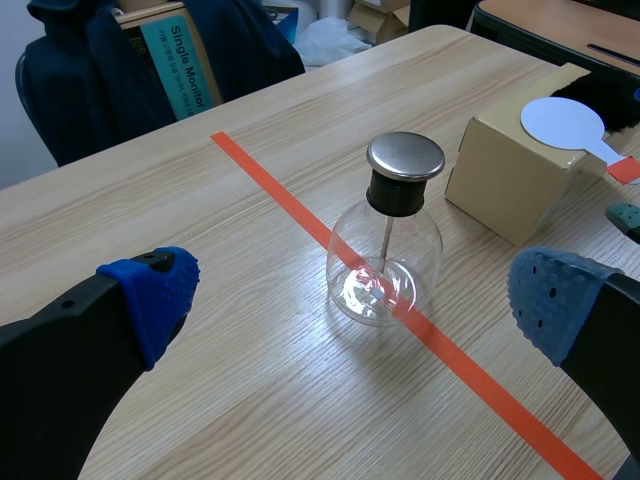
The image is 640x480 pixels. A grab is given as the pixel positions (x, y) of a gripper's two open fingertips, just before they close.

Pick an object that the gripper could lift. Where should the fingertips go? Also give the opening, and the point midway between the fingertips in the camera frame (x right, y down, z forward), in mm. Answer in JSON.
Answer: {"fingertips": [[337, 190], [462, 194]], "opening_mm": 84, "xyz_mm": [52, -38, 268]}

